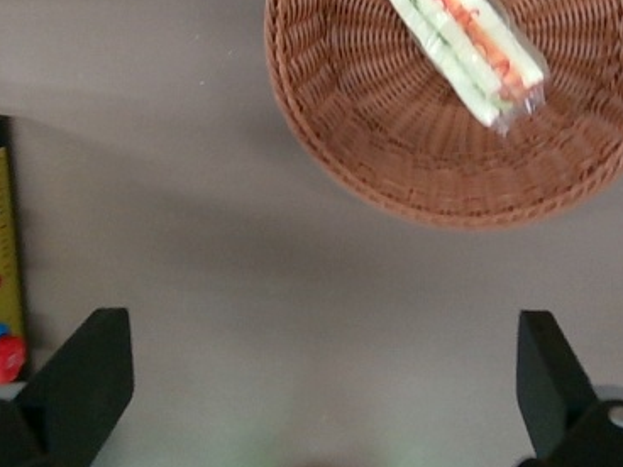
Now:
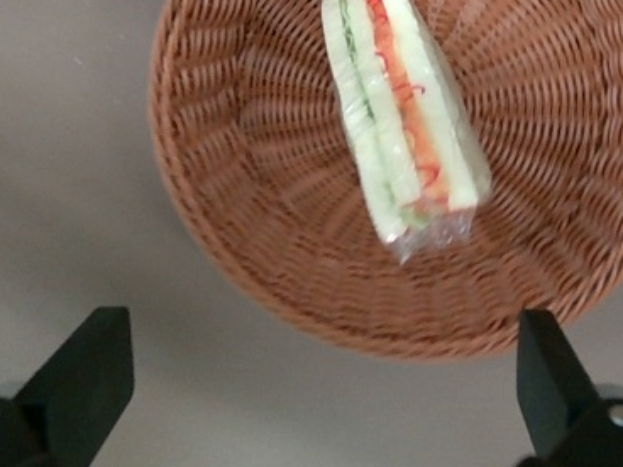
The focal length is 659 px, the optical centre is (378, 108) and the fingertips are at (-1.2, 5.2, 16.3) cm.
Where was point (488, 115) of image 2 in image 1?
[528, 18]
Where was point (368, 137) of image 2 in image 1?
[449, 58]
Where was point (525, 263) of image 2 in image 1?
[592, 122]
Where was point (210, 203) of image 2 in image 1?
[341, 153]
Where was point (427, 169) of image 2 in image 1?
[500, 65]
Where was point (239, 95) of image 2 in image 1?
[334, 67]
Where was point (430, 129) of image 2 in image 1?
[493, 37]
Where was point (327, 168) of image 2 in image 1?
[418, 100]
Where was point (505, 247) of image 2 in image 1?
[573, 116]
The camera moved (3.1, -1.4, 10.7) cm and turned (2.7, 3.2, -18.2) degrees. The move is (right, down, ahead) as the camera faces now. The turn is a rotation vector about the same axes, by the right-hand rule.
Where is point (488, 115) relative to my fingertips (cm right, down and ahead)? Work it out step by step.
In image 1: (528, 18)
Lens distortion: small
Corrected for the turn = (528, 18) rotated by (-2.7, -3.2, 18.2) degrees = (505, 95)
Disparity in y = 95 - 115 = -20 px
Pixels from centre = 95 - 108 = -13 px
Depth = (focal length * move down - pixels from centre * move ahead) / disparity = (659 * (-1.4) - (-13) * 10.7) / (-20) = (-922.6 - (-139.1)) / (-20) = -783.5 / (-20) = 39.2 cm
Right of the camera = (x - centre x) * depth / focal length = (488 - 378) * 39.2 / 659 = 6.5 cm
Down from the camera = (y - centre y) * depth / focal length = (115 - 108) * 39.2 / 659 = 0.4 cm
From the fingertips = (right, down, depth) - fingertips = (6.5, 0.4, 39.2) - (-1.2, 5.2, 16.3) = (7.7, -4.8, 22.9) cm
Between the fingers? no
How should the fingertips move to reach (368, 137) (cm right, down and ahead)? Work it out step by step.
In image 1: (449, 58)
Lens distortion: small
Corrected for the turn = (449, 58) rotated by (-2.7, -3.2, 18.2) degrees = (420, 108)
Disparity in x = 420 - 368 = 52 px
Pixels from centre = 420 - 378 = 42 px
Depth = (focal length * move right - pixels from centre * move ahead) / disparity = (659 * 3.1 - 42 * 10.7) / 52 = (2042.9 - 449.4) / 52 = 1593.5 / 52 = 30.6 cm
Right of the camera = (x - centre x) * depth / focal length = (368 - 378) * 30.6 / 659 = -0.5 cm
Down from the camera = (y - centre y) * depth / focal length = (137 - 108) * 30.6 / 659 = 1.3 cm
From the fingertips = (right, down, depth) - fingertips = (-0.5, 1.3, 30.6) - (-1.2, 5.2, 16.3) = (0.7, -3.9, 14.3) cm
Between the fingers? no
